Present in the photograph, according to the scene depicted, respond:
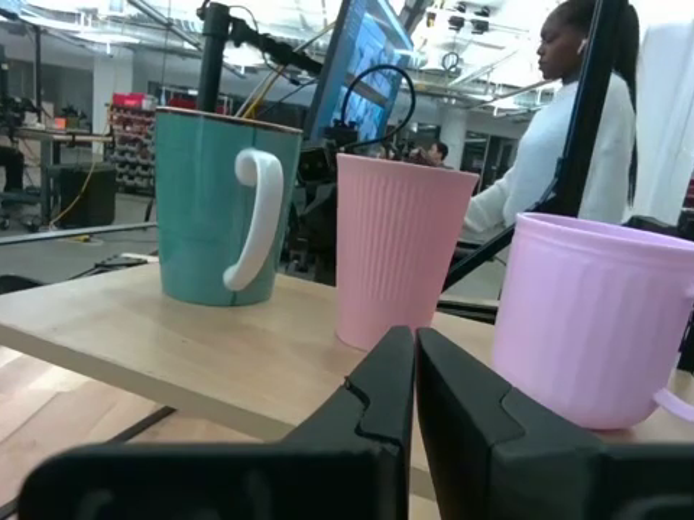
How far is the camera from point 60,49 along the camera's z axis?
421.0 centimetres

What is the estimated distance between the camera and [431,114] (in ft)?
14.20

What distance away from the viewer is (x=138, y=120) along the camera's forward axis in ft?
14.20

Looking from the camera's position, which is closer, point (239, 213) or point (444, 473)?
point (444, 473)

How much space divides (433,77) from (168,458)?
4689 millimetres

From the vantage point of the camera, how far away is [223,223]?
30.3 cm

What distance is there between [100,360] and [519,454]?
22.9 centimetres

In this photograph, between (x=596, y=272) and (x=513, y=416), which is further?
(x=596, y=272)

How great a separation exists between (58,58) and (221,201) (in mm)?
4932

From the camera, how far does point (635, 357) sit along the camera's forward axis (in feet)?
0.67

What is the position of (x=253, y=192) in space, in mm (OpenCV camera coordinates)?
(-59, -42, 300)

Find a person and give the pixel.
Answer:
(613, 159)

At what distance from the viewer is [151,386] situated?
0.22m

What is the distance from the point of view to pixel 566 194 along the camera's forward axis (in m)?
0.74

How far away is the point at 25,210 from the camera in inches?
154.40

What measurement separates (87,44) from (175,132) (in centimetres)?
485.9

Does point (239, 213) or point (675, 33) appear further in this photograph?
point (675, 33)

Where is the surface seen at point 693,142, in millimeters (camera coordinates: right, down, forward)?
(2352, -801, 3039)
